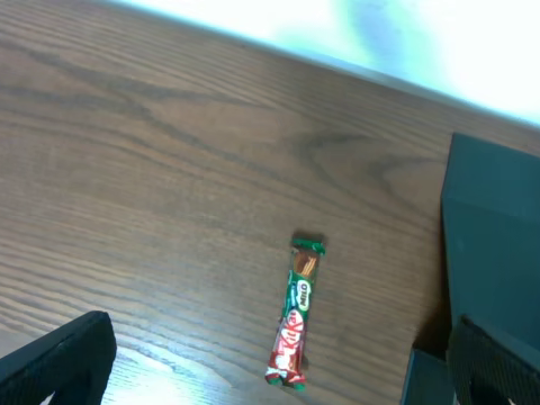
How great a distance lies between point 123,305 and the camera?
363mm

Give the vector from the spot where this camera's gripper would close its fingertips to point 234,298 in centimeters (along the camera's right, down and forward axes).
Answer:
(-3.7, 6.4, 27.5)

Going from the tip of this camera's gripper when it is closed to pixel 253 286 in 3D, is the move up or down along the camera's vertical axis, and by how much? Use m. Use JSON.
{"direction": "down", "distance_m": 0.052}

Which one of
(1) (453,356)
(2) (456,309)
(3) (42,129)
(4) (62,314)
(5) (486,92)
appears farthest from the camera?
(5) (486,92)

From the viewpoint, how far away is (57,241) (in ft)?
1.21

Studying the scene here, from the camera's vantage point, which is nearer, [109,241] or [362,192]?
[109,241]

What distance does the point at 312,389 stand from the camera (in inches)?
14.19

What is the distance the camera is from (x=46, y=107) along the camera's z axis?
0.39 meters

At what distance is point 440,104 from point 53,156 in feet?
1.42

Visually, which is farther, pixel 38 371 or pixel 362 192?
pixel 362 192

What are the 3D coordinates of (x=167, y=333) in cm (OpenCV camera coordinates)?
(-10.1, 12.9, 36.1)

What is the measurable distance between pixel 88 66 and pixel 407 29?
0.34 m

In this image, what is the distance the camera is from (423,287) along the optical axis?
15.10 inches

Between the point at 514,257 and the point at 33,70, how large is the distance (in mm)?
547

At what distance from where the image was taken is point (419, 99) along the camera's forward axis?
0.42 m

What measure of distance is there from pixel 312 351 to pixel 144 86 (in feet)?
1.09

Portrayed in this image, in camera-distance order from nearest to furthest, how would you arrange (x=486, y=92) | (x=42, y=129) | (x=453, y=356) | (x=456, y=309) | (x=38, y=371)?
(x=38, y=371)
(x=453, y=356)
(x=456, y=309)
(x=42, y=129)
(x=486, y=92)

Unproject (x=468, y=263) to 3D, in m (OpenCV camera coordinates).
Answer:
(0.195, 0.060, 0.352)

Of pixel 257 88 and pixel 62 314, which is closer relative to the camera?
pixel 62 314

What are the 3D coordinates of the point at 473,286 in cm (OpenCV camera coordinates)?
(19.1, 7.9, 33.8)

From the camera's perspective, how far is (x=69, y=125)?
15.36 inches

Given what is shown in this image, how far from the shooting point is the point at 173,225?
1.244 feet

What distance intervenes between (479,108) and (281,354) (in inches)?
14.07

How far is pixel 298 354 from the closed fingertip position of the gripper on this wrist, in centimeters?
27.0

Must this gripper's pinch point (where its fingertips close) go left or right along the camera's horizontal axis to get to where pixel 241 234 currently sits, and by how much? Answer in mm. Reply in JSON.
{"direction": "left", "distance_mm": 31}

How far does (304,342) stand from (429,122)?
0.28 meters

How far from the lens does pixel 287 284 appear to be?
0.37 m
